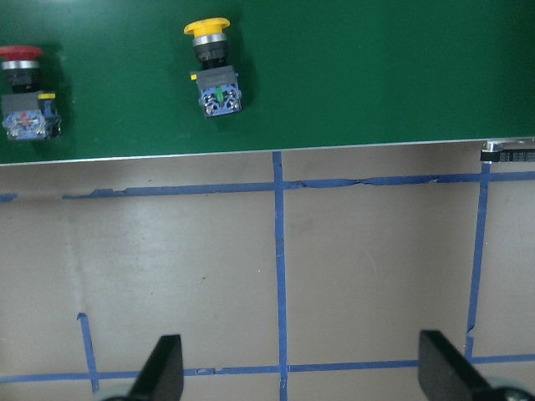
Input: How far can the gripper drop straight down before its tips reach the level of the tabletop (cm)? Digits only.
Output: 29.8
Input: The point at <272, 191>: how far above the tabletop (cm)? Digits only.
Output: 0.0
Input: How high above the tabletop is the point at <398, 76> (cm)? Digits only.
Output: 7.1
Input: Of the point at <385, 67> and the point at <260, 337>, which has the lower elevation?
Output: point at <260, 337>
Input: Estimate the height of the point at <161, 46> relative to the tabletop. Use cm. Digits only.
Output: 6.8
